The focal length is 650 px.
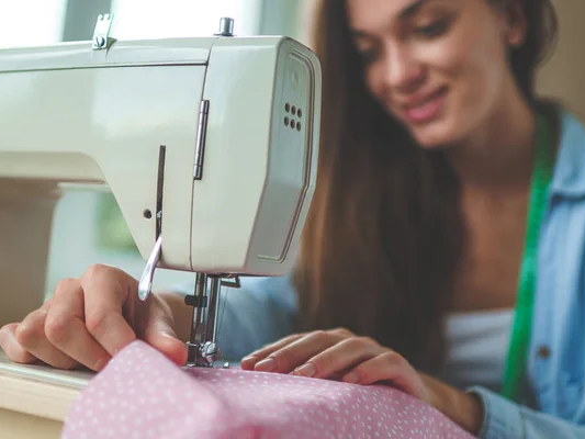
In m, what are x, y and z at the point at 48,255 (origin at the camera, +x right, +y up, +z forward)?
(-0.32, -0.05, 0.86)

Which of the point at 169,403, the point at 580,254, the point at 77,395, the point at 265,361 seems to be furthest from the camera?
the point at 580,254

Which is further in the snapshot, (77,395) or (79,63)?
(79,63)

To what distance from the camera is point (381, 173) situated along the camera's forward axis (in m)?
1.42

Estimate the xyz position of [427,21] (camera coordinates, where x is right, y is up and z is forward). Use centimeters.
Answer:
(26, 38, 125)

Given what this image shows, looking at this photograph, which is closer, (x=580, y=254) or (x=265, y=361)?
(x=265, y=361)

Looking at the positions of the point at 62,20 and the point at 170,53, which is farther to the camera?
the point at 62,20

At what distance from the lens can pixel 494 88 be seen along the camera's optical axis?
4.17 ft

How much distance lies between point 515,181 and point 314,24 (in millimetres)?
530

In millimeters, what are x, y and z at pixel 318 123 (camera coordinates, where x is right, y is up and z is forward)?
(27, 97, 655)

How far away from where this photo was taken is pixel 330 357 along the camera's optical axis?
598 millimetres

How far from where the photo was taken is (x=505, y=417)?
84cm

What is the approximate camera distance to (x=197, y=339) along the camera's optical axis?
615 mm

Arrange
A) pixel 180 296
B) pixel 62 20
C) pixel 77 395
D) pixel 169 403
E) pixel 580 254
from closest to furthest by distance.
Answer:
1. pixel 169 403
2. pixel 77 395
3. pixel 180 296
4. pixel 580 254
5. pixel 62 20

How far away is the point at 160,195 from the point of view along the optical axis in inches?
24.4

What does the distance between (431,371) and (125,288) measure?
847 millimetres

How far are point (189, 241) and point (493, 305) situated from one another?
85 cm

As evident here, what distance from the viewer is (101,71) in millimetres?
660

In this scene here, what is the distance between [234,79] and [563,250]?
813 mm

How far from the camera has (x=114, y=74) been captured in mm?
654

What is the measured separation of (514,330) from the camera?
1.21m

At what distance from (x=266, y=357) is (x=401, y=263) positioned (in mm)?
809

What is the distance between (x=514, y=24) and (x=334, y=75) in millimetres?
373
